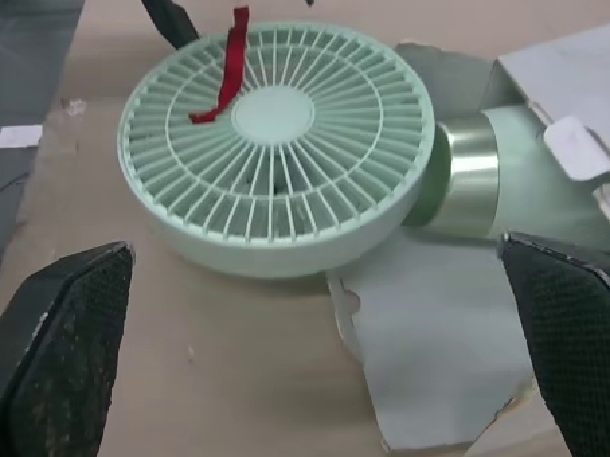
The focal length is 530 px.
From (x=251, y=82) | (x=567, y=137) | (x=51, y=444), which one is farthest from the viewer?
(x=251, y=82)

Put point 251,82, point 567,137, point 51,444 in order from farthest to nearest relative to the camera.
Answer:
point 251,82 → point 567,137 → point 51,444

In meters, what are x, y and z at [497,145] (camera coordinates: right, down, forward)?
(0.084, -0.036, 0.231)

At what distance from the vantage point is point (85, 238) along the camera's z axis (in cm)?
28.6

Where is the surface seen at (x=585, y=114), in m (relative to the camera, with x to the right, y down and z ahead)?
(0.116, -0.047, 0.221)

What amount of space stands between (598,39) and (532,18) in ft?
0.666

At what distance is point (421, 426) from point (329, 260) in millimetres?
82

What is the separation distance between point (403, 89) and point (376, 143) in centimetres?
3.4

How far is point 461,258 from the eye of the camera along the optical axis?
276 mm

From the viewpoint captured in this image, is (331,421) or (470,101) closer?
(331,421)

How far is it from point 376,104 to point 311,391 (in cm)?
13.0

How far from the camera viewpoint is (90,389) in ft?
0.240

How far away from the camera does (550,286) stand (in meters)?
0.085

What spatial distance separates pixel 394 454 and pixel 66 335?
0.181m

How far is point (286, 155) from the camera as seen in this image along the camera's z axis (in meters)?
0.221

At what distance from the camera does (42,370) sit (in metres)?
0.061

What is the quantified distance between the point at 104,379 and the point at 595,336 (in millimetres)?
71

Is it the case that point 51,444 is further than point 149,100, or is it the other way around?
point 149,100

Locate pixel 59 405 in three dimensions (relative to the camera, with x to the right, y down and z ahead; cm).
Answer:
(-3.1, 2.2, 6.5)

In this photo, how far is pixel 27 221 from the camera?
0.296 metres

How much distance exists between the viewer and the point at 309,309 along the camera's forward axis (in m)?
0.257

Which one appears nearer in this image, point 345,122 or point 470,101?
point 345,122

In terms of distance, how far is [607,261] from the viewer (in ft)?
0.259
